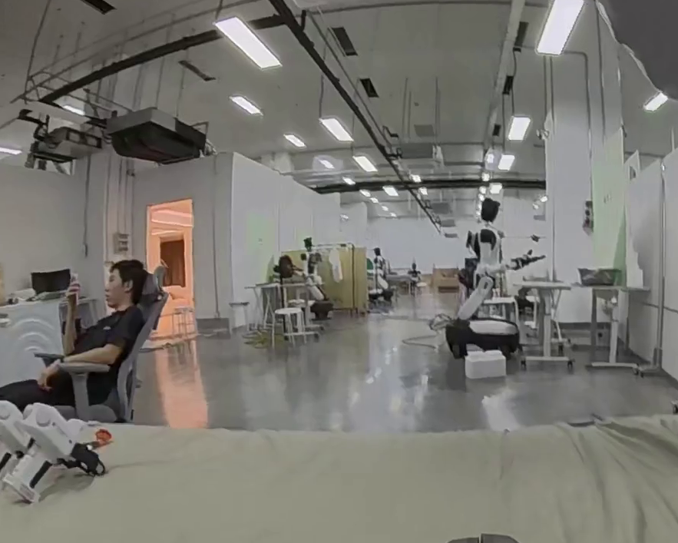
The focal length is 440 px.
[request] Say whether point (293, 225) sits closer to the lens than point (560, 514) does.
[reply] no
[request] distance from camera to point (636, 176)?
[reply] about 3.33m
[request] Could you check which is nearer to the camera, point (374, 196) or point (332, 490)?
[reply] point (332, 490)
